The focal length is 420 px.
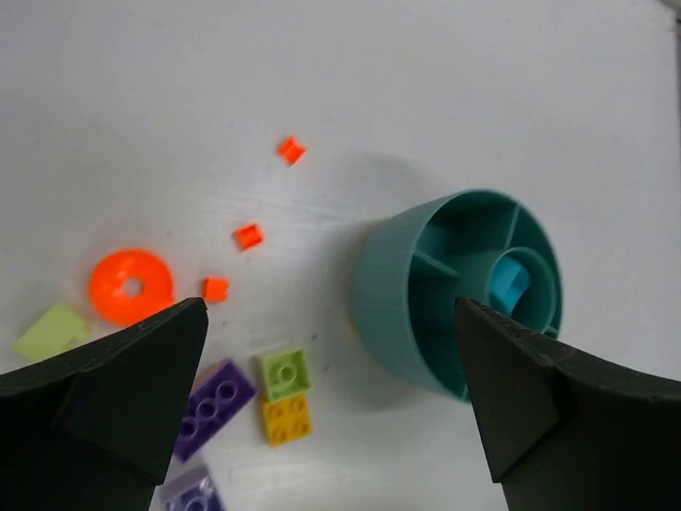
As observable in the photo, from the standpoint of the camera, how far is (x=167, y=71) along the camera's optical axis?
29.2cm

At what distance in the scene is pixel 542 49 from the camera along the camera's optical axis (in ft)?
1.573

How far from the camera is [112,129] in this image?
27.4cm

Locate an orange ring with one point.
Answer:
(130, 285)

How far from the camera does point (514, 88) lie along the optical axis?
17.84 inches

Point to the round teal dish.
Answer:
(458,293)

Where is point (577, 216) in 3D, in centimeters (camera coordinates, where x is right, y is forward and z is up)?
(27.3, 48.3, 5.2)

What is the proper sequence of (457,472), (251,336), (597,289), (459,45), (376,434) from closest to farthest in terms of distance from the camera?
1. (251,336)
2. (376,434)
3. (457,472)
4. (459,45)
5. (597,289)

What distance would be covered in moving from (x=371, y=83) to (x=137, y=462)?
0.347 metres

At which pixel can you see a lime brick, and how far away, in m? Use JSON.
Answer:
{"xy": [285, 373], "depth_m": 0.296}

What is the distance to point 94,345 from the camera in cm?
9.9

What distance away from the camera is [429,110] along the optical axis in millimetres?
396

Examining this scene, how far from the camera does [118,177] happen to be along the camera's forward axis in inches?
10.76

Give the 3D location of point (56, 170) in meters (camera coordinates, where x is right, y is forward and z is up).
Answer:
(-0.180, 0.258, 0.057)

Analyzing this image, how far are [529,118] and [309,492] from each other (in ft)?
1.419

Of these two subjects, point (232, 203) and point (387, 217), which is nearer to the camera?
point (232, 203)

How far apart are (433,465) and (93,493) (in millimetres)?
338

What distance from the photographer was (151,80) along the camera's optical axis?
0.287m

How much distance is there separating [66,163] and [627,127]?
0.631 meters
